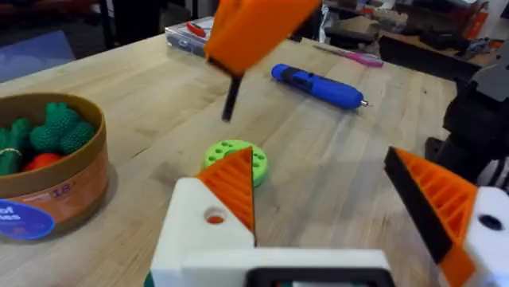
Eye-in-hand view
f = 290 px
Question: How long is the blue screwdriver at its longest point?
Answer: 21.9 centimetres

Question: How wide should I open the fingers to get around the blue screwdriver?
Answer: 4.2 centimetres

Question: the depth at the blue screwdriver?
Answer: 57.9 centimetres

